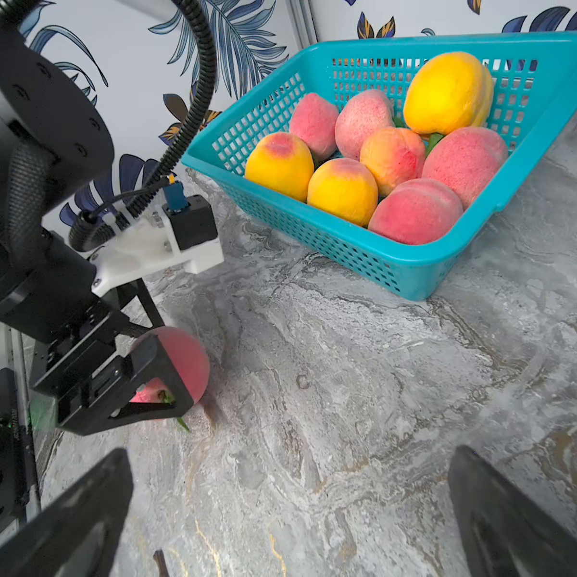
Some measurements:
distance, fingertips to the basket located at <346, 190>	25.6 cm
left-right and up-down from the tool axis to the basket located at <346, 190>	4.8 cm to the right; 2.4 cm up
